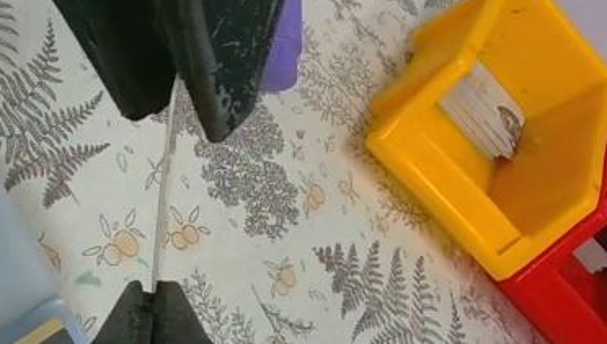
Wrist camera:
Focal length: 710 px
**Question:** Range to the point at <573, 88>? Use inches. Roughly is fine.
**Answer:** 21 inches

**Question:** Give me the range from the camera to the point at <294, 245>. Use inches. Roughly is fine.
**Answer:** 15 inches

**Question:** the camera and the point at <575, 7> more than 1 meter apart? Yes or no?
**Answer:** no

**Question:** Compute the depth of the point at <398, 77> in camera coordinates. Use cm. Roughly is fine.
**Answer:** 51 centimeters

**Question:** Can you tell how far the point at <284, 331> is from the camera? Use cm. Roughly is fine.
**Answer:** 35 centimeters

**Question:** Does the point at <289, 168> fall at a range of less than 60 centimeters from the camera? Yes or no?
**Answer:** yes

